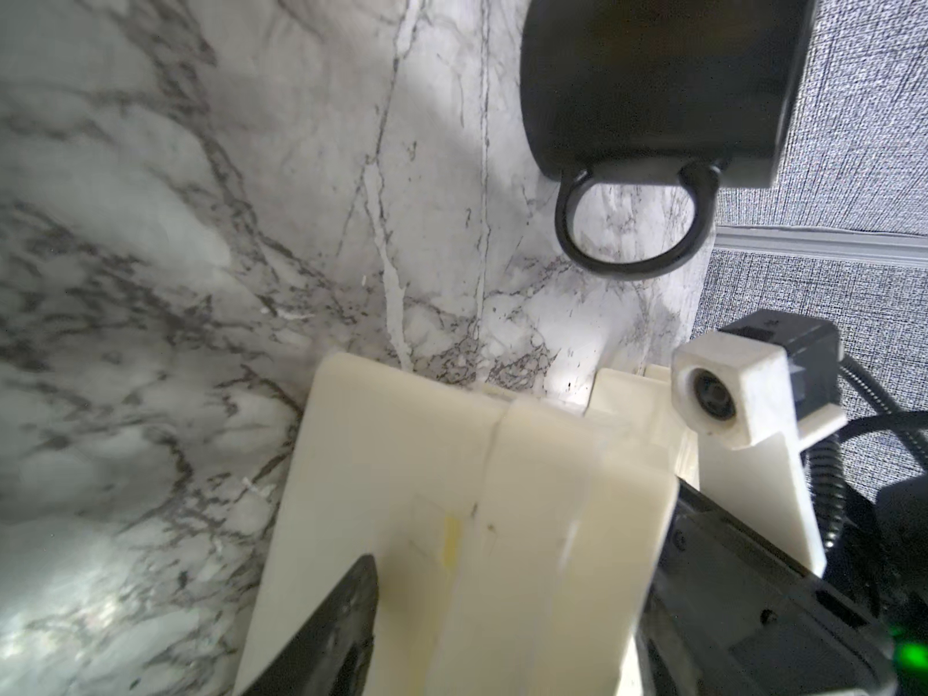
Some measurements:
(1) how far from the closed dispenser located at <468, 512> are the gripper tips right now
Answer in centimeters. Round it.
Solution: 2
